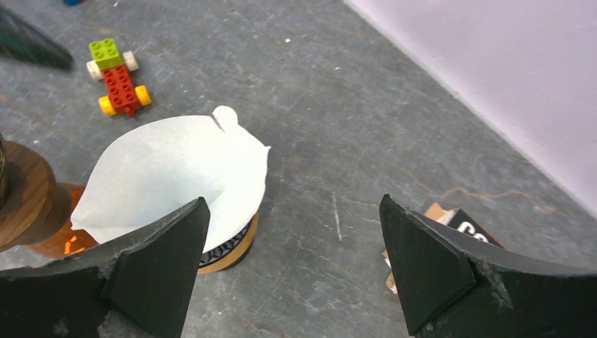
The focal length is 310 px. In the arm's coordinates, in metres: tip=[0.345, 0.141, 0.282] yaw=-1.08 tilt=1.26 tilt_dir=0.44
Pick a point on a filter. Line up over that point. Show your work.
Filter: pixel (177, 169)
Spot straight below the gripper: (263, 255)
Offset right in the picture ≈ -0.071 m
Offset up in the picture ≈ 0.035 m
Picture right, in the arm's axes = (cos(yaw), sin(yaw)) = (cos(-1.08), sin(-1.08)) = (0.471, -0.882)
Picture up, in the arm's axes = (-sin(yaw), cos(yaw)) = (0.882, 0.471)
Move = offset right × picture right + offset up × picture up = -0.071 × (0.471, -0.882) + 0.035 × (0.882, 0.471) = (-0.003, 0.079) m
New position = tip + move = (0.345, 0.141) + (-0.003, 0.079) = (0.342, 0.220) m
Length of the move = √((-0.003)² + 0.079²) = 0.079 m
Lined up before the move (within 0.02 m)? 0.079 ≥ 0.02, so no
